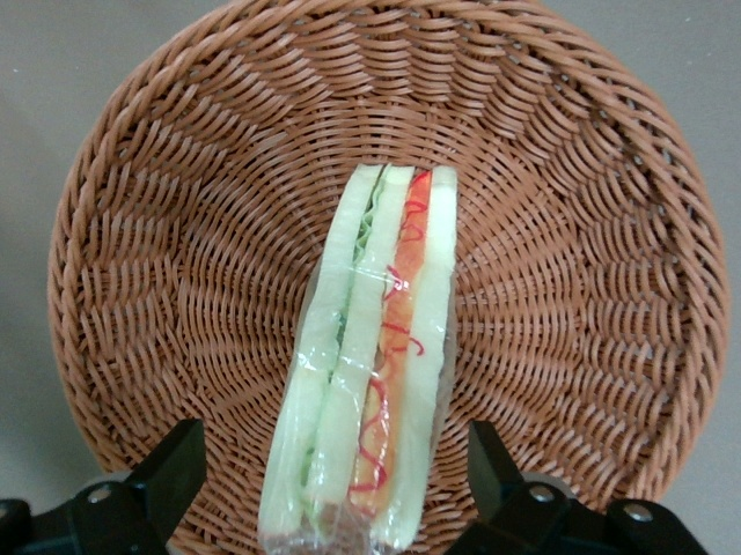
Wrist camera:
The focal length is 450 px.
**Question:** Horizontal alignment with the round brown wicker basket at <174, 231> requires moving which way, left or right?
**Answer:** The answer is left.

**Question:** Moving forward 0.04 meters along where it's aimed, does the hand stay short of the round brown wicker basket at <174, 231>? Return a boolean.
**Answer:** true

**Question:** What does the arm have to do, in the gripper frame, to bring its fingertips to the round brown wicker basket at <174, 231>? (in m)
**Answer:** Shift 0.091 meters to the left, 0.067 meters up and 0.083 meters forward.

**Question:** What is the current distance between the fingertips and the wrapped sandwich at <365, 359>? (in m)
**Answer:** 0.036 meters.

